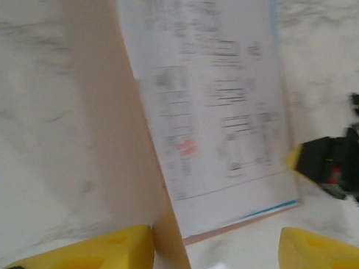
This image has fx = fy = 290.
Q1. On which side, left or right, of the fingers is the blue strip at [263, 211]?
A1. Right

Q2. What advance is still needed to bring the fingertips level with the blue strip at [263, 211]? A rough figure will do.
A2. 22 cm

